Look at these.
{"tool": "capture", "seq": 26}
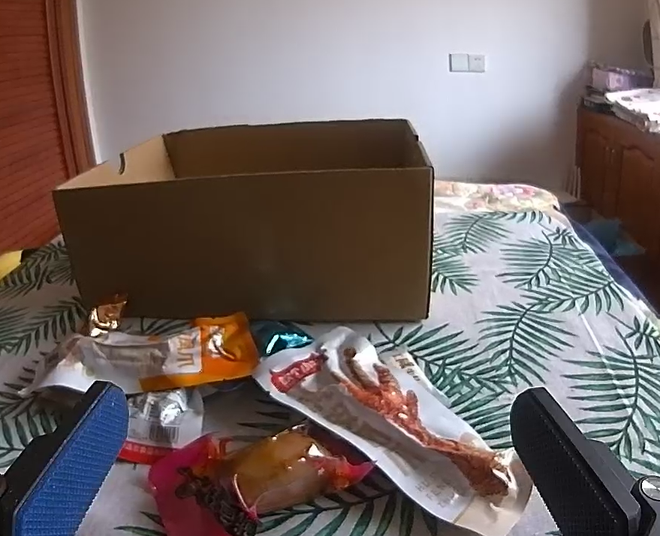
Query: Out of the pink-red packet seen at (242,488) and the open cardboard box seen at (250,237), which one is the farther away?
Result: The open cardboard box.
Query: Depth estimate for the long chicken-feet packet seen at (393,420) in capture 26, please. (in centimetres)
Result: About 23 cm.
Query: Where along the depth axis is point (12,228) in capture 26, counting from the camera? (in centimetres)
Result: About 101 cm.
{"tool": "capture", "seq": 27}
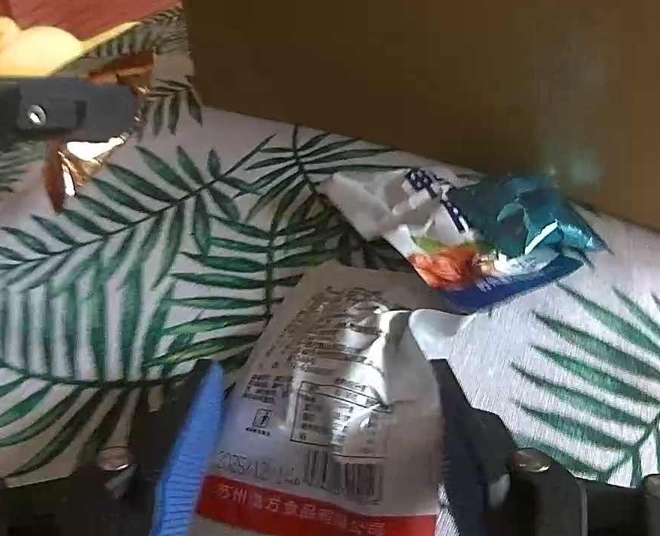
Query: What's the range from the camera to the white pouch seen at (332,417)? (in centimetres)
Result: About 10 cm.
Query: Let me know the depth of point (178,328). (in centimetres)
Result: About 14 cm.
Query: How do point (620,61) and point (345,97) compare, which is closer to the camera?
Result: Point (620,61).
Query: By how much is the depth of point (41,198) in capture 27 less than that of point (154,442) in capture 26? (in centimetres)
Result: 5 cm.
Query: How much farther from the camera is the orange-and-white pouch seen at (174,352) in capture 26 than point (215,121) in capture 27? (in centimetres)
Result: 5 cm.
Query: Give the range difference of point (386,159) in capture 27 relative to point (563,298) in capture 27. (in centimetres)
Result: About 5 cm.
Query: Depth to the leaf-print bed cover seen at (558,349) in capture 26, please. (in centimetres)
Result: About 31 cm.
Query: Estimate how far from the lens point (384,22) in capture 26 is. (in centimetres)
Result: About 190 cm.
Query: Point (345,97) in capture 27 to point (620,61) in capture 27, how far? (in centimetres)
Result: About 12 cm.
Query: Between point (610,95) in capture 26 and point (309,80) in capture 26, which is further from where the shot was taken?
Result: Point (309,80) in capture 26.
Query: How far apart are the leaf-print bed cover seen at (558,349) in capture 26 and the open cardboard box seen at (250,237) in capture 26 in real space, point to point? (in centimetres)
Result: About 24 cm.
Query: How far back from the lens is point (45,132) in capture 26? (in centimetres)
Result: About 113 cm.
